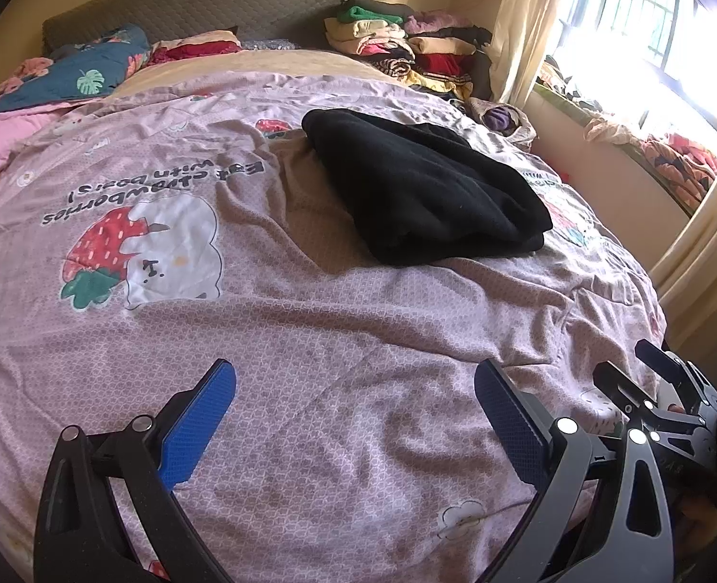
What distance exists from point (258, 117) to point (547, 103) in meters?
1.832

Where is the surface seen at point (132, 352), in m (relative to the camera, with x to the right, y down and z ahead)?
(-0.128, 0.036, 0.129)

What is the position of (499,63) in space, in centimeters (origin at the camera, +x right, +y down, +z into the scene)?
(89.1, -139.9, 126.4)

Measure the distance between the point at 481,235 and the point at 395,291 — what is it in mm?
97

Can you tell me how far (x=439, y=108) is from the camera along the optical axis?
64.7cm

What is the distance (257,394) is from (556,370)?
0.205m

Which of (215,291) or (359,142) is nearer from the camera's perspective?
(215,291)

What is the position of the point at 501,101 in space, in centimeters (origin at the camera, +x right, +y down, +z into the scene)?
(90.2, -117.6, 140.2)

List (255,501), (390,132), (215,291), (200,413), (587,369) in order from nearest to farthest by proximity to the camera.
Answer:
(200,413), (255,501), (215,291), (587,369), (390,132)

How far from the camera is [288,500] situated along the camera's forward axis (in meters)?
0.112

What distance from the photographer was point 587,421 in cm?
14.8

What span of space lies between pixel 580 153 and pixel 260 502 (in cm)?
192.9

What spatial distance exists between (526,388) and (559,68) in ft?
7.852

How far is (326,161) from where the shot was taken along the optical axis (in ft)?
0.917

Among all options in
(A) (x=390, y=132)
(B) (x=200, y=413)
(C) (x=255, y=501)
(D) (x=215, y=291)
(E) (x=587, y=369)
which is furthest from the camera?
(A) (x=390, y=132)

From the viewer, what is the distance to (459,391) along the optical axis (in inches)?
6.51

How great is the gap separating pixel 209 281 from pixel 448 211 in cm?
17.7

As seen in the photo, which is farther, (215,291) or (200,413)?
(215,291)

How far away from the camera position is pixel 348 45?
1.252 meters

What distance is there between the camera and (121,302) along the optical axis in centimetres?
15.3

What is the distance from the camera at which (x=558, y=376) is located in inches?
6.94

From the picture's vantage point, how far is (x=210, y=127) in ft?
1.092

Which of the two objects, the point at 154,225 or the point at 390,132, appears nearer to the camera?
the point at 154,225
